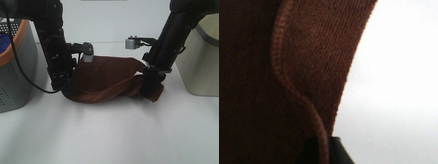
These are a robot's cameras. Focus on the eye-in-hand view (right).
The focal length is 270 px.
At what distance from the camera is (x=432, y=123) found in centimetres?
20.8

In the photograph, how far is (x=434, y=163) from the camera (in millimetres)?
218

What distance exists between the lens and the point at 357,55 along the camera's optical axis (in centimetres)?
18.0

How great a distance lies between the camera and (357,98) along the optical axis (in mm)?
188

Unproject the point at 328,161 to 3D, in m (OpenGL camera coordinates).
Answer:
(0.000, -0.028, -0.096)

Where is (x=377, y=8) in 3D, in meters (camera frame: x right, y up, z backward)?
(0.031, 0.047, -0.176)

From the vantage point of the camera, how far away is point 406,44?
187mm

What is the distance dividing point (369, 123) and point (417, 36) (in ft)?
0.221

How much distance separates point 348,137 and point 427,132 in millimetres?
62

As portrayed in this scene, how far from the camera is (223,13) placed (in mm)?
151

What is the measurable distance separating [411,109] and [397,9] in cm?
7.1

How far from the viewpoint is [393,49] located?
18.5 cm

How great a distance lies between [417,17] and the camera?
0.603 feet

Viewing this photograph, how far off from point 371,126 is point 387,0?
0.086 metres

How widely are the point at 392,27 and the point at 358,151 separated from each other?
0.294ft

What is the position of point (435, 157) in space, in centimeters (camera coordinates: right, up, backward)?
(8.3, -5.9, -21.7)

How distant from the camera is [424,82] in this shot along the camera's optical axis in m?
0.197

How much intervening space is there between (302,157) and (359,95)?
0.097 meters
